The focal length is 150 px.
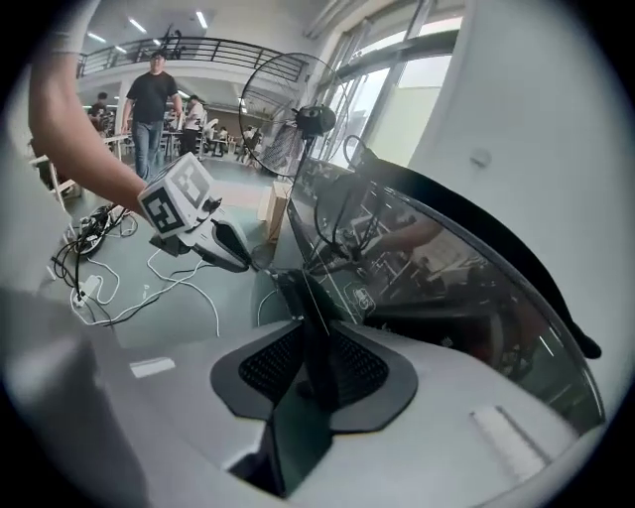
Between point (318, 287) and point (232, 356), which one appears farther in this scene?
point (318, 287)

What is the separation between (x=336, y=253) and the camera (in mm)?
134

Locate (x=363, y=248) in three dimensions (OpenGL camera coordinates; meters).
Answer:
(0.036, 0.001, -0.115)

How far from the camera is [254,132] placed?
3137 mm

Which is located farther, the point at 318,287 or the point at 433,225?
the point at 318,287

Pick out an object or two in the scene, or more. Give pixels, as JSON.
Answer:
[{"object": "door", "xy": [447, 289]}, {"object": "lip", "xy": [304, 297]}]

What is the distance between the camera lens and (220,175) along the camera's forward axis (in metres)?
2.49

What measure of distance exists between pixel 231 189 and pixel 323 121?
2.05 m

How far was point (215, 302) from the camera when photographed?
744 mm

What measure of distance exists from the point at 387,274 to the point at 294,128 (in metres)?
3.46

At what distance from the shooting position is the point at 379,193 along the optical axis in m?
0.11

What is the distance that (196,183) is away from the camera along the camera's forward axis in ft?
0.51

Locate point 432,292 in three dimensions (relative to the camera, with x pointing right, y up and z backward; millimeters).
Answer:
(66, -25, -73)

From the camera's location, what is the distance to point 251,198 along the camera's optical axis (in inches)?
79.21

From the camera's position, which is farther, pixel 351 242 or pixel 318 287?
pixel 318 287

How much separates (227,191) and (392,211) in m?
2.47

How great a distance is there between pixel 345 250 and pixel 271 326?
0.08 m

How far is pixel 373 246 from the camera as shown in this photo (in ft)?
0.36
